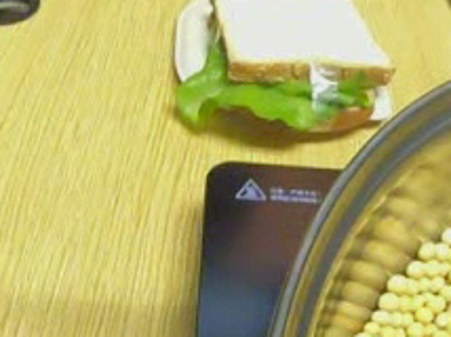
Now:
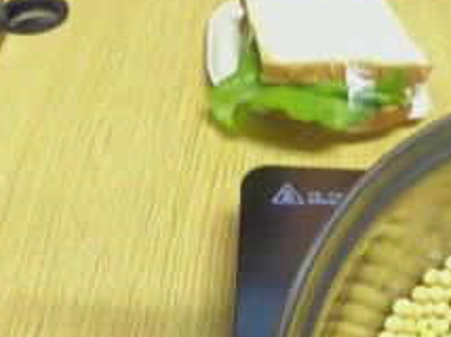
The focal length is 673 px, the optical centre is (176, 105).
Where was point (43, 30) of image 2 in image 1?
[14, 21]
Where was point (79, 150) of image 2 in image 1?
[47, 141]
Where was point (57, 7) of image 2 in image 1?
out of view
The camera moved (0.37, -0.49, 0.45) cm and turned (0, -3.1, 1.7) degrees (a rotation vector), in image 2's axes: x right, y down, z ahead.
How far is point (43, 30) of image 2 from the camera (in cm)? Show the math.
Match in image 1: (14, 21)
Lens distortion: too large to triangulate
Estimated depth: about 55.8 cm
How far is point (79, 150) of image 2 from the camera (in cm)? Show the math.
Match in image 1: (47, 141)
Lens distortion: too large to triangulate
Estimated depth: about 44.7 cm
